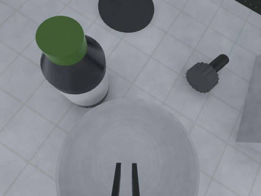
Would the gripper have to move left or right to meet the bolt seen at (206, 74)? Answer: right
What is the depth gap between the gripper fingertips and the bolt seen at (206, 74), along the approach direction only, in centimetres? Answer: 8.4 cm
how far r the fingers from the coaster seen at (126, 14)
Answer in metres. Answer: 0.217 m
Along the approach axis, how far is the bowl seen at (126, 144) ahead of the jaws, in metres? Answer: 0.080 m
